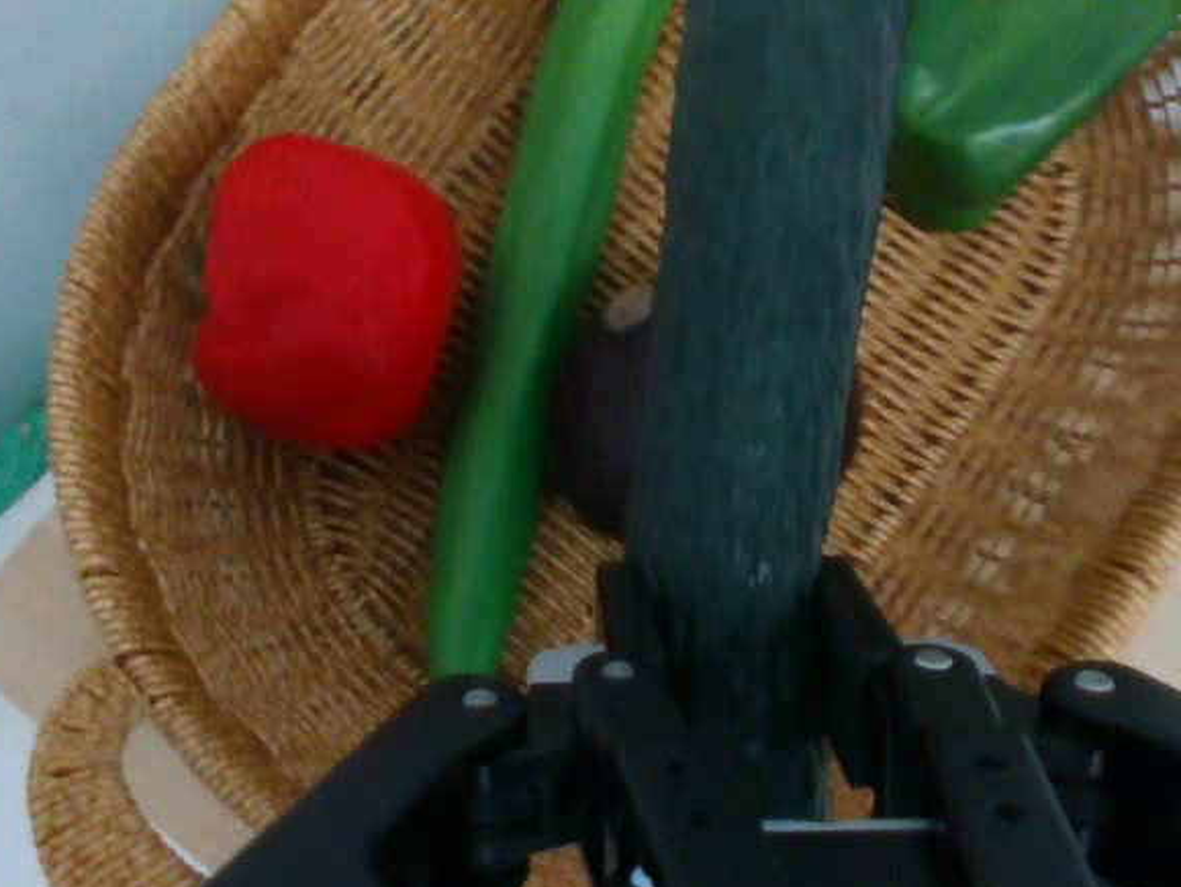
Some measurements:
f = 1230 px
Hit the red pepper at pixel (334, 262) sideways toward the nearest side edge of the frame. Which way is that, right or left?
Left.

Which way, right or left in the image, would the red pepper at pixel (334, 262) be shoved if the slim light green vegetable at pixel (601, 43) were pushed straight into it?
Left.

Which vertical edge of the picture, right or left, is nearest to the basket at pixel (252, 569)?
Left.

